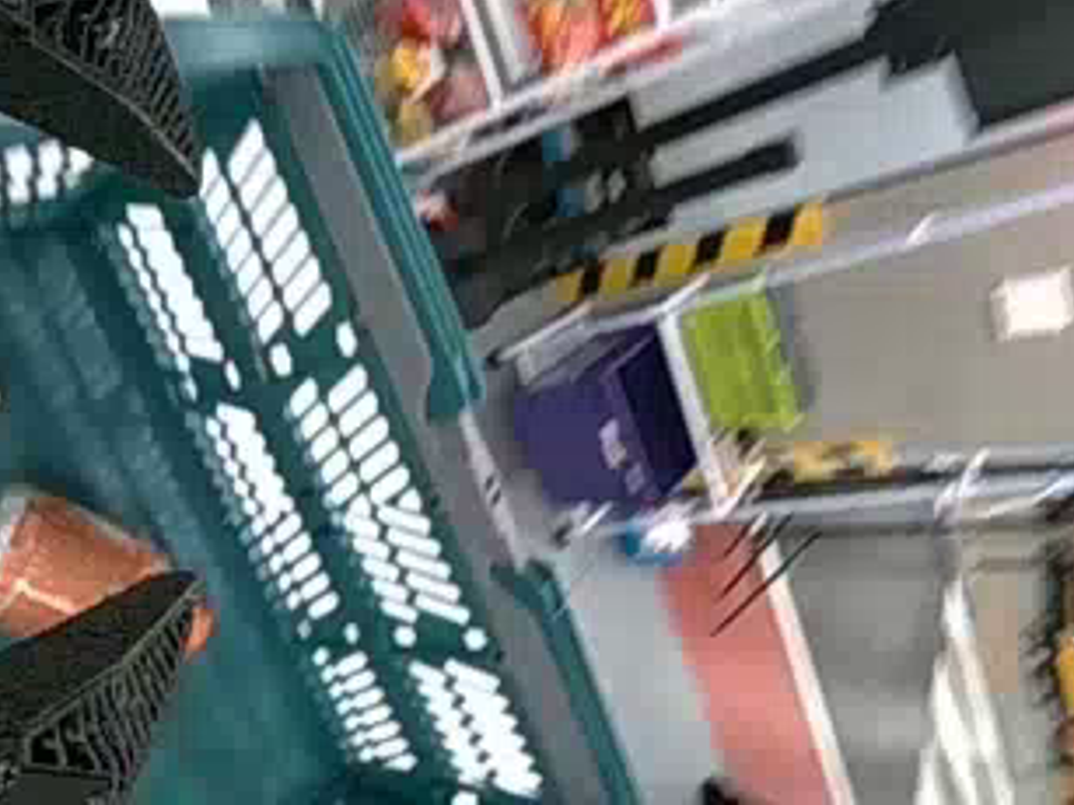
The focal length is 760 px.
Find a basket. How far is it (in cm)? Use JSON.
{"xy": [743, 376], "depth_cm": 176.5}
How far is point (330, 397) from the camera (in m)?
0.385
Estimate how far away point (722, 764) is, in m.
2.890
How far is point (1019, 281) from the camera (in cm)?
167.1
